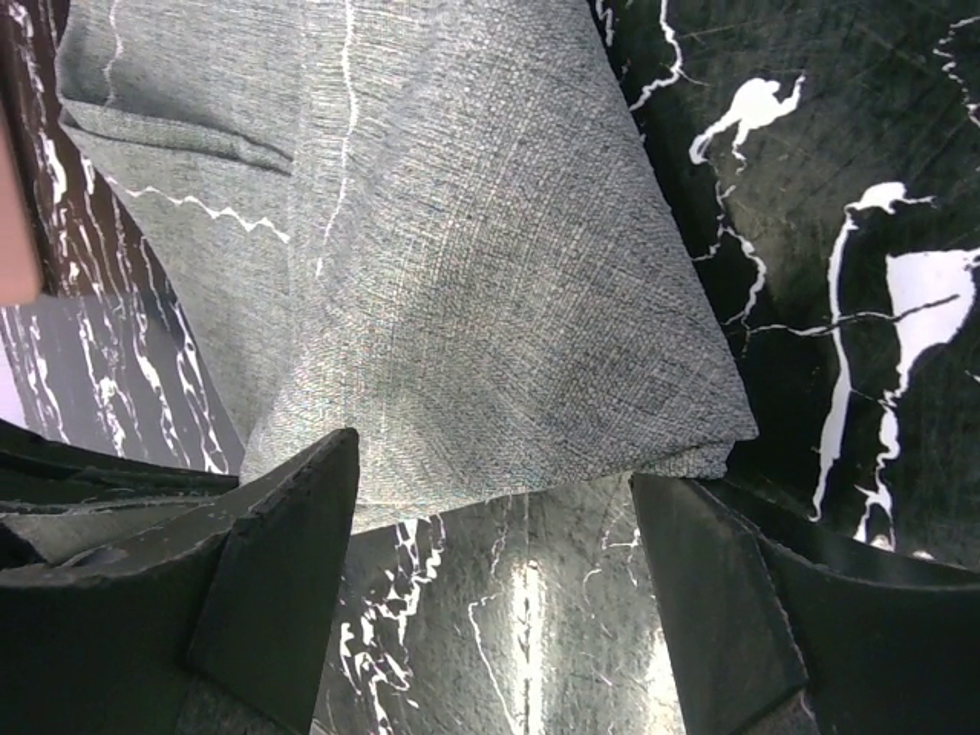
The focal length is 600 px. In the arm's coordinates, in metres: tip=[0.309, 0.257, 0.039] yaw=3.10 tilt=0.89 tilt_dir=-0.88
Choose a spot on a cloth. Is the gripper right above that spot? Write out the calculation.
Cloth: pixel (395, 202)
Going straight down, the gripper lands at: (489, 452)
Gap right in the picture ≈ -0.015 m
Gap up in the picture ≈ 0.060 m
Picture right, in the arm's axes = (cos(yaw), sin(yaw)) = (cos(3.10), sin(3.10)) = (-0.999, 0.042)
Picture up, in the arm's axes = (-sin(yaw), cos(yaw)) = (-0.042, -0.999)
Move = gap right · picture right + gap up · picture up = -0.015 · (-0.999, 0.042) + 0.060 · (-0.042, -0.999) = (0.012, -0.061) m
New position = tip + move = (0.309, 0.257) + (0.012, -0.061) = (0.321, 0.196) m
Length of the move = √(0.012² + (-0.061)²) = 0.062 m
Lined up (within 0.02 m)? 0.062 ≥ 0.02, so no
